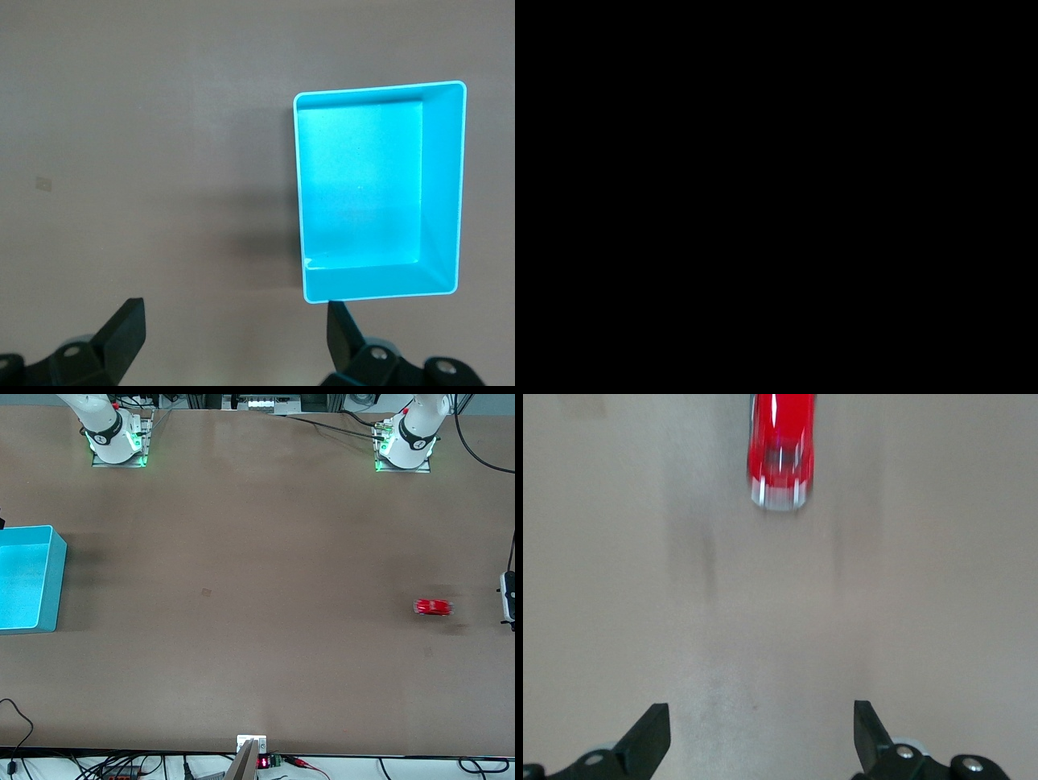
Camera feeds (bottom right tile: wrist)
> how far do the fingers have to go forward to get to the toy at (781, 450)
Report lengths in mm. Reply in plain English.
The forward offset of the toy at (781, 450) from the gripper's fingertips along the approach axis is 39 millimetres.
